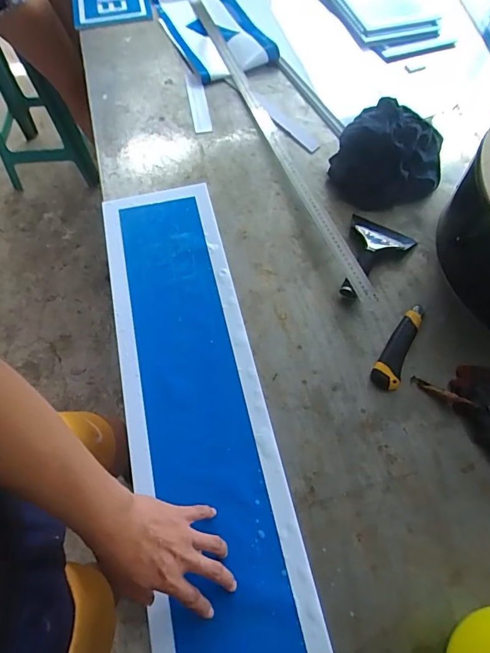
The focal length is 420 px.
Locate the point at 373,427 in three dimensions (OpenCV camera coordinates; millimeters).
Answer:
(183, 144, 601)

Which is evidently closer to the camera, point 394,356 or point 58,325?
point 394,356

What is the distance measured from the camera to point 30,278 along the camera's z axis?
1592mm

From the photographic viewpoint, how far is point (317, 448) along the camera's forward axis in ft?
1.93

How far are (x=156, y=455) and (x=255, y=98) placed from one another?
0.78 meters

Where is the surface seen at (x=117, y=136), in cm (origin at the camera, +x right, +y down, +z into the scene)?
(-26.2, -39.1, 87.1)

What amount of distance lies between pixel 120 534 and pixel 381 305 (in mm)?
500

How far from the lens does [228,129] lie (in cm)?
90.0

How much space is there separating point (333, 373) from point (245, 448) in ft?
0.57

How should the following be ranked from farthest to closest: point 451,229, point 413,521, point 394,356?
point 451,229 → point 394,356 → point 413,521

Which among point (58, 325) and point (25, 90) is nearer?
point (58, 325)

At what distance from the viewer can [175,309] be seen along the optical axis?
69.4 cm

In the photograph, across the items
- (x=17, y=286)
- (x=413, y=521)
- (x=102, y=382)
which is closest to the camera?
(x=413, y=521)

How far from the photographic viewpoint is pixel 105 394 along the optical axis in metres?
1.39

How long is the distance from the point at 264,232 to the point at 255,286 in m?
0.12

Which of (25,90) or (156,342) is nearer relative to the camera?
(156,342)

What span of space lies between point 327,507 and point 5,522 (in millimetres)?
373

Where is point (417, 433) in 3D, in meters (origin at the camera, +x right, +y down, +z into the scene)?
(0.244, 0.152, 0.597)

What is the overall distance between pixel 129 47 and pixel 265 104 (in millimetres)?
376

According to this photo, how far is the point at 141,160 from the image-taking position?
84.8 cm

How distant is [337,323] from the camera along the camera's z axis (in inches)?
26.86

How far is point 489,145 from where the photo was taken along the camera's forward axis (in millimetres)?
626

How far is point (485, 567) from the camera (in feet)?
1.70
